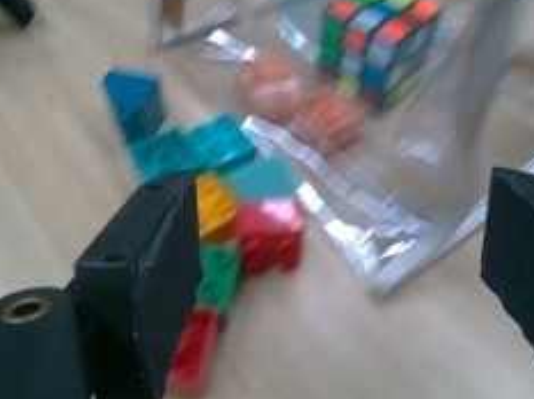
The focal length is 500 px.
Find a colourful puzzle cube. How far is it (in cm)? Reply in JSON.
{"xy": [379, 24], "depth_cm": 29.9}
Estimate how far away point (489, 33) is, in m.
0.117
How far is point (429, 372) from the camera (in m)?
0.222
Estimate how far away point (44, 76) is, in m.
0.336
